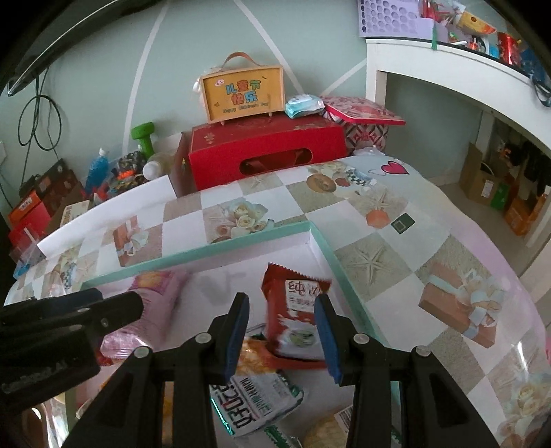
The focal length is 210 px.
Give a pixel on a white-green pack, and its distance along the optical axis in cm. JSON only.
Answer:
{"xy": [255, 403], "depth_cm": 10.3}

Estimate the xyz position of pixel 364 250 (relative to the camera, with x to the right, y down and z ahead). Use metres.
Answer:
(0.089, 0.008, 0.209)

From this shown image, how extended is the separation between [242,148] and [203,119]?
0.267 m

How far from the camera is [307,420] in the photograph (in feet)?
0.351

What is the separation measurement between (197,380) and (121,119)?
68.2 cm

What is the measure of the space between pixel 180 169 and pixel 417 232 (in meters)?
0.417

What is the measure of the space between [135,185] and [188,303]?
0.409 metres

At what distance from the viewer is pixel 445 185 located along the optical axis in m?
1.041

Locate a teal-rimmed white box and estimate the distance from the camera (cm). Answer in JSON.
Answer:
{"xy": [220, 246], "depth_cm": 20.0}

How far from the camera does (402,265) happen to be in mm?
186

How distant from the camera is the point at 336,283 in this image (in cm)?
17.4

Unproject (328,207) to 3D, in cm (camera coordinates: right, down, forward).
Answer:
(6.2, -4.6, 26.2)

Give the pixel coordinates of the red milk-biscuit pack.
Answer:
(294,317)

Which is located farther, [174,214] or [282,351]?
[174,214]

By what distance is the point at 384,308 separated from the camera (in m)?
0.163

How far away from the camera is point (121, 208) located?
0.299 meters

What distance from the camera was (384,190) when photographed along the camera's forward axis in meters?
0.251

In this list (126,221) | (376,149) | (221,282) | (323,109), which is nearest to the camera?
(221,282)

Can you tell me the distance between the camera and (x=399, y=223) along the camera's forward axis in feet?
0.707

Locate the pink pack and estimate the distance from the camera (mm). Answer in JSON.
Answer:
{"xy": [147, 310], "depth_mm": 139}

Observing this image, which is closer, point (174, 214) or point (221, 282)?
point (221, 282)
